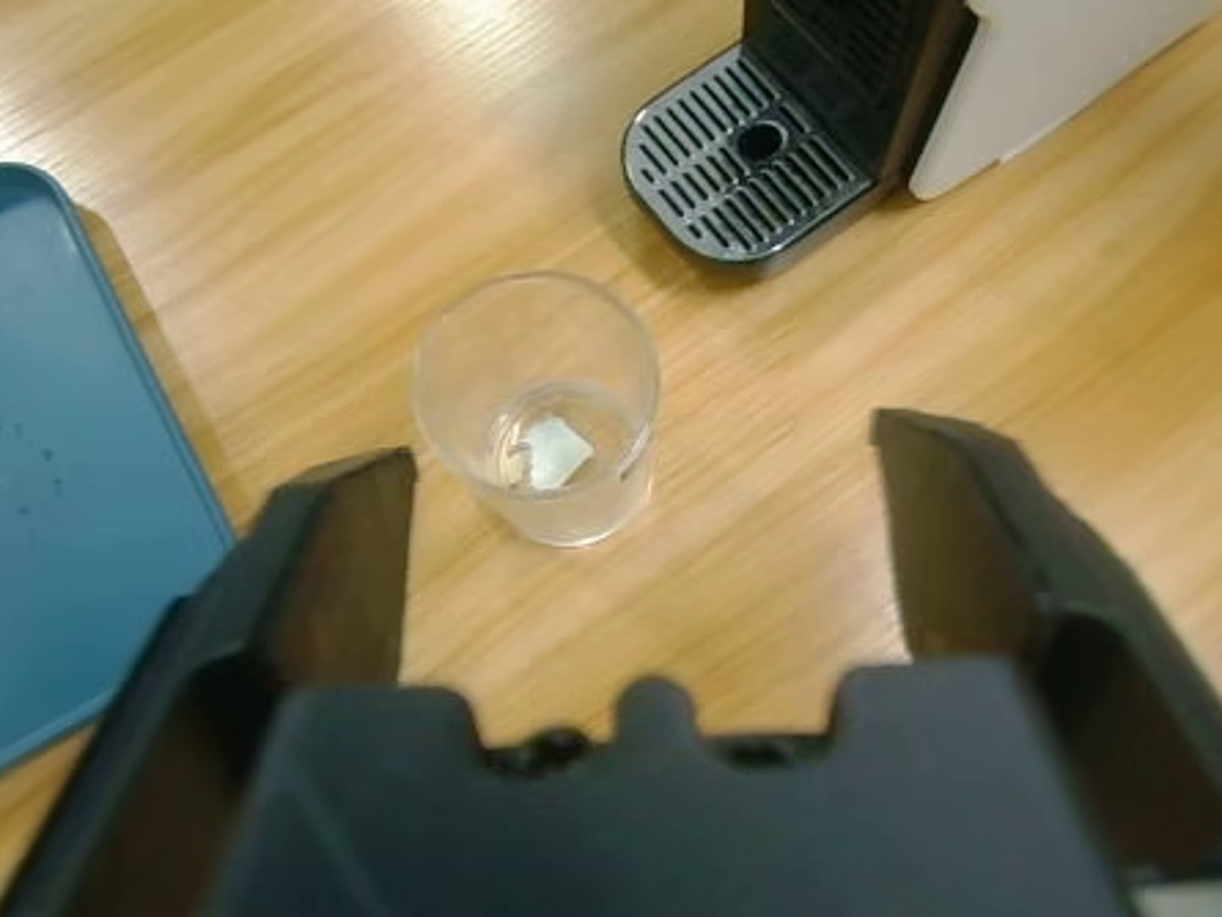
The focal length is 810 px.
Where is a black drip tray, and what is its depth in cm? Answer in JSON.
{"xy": [731, 160], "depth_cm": 31.5}
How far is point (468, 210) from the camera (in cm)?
34.1
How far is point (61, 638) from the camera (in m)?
0.303
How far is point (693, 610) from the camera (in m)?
0.299
